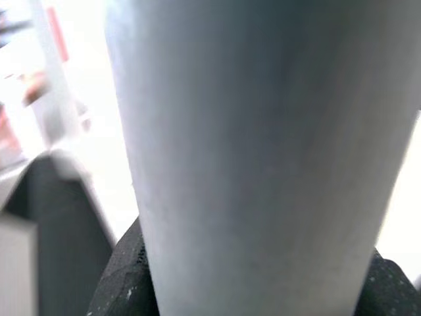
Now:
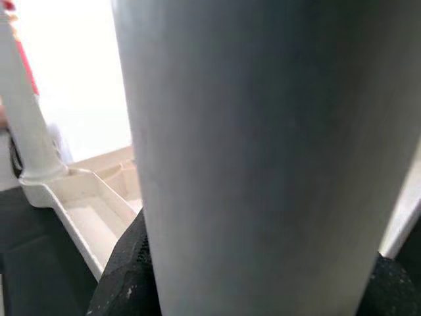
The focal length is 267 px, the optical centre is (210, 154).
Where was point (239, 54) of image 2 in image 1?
out of view
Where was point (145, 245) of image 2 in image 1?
on the gripper
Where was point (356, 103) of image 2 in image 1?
out of view
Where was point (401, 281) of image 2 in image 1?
on the gripper
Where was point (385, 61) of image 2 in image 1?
out of view
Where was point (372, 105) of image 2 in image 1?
out of view
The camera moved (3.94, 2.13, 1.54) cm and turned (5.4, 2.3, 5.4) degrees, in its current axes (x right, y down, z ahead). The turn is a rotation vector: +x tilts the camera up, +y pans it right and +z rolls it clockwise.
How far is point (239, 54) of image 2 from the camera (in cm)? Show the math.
Match in image 1: out of view, so can't triangulate
Depth: about 3.9 cm
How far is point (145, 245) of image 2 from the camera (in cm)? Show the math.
Match in image 1: it moves with the camera, so can't triangulate
Depth: about 6.6 cm
